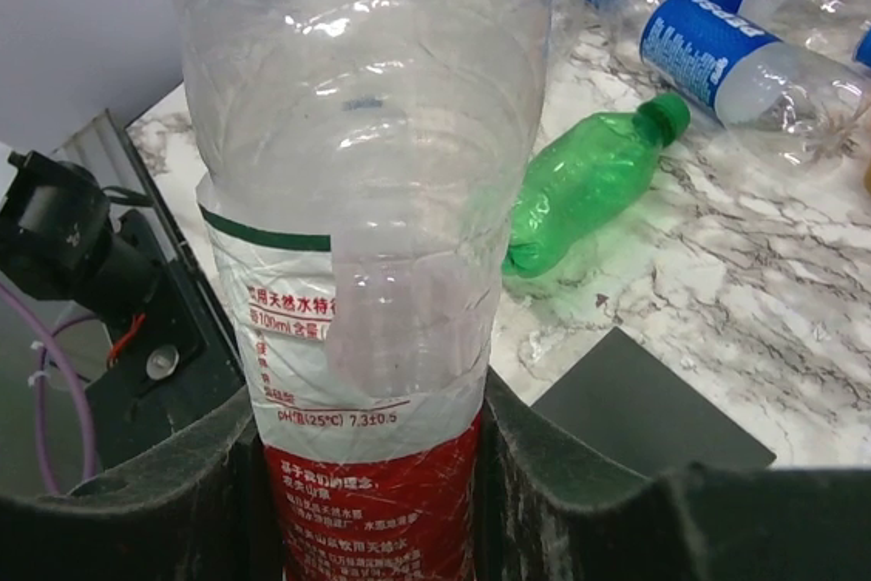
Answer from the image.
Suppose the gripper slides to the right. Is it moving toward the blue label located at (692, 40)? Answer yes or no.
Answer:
yes
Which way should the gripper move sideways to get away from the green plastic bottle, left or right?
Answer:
left
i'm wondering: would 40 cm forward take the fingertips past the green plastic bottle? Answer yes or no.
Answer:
yes
